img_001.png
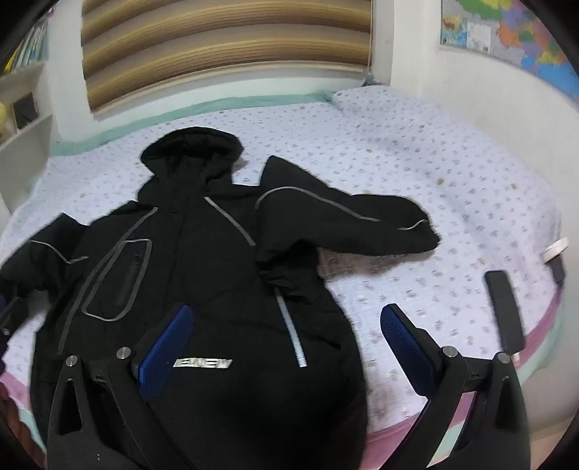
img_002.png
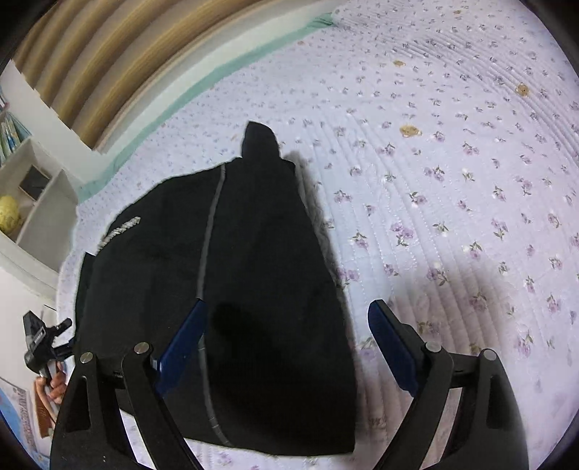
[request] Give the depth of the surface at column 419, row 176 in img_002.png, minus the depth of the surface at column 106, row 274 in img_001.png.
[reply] -2.0 inches.
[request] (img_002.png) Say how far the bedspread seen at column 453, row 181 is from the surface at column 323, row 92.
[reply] 9.9 inches.
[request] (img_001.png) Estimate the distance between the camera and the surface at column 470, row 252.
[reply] 13.4 inches.
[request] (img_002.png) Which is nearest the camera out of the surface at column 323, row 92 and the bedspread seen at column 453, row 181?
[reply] The bedspread seen at column 453, row 181.
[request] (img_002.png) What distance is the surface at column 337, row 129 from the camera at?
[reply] 9.7 inches.
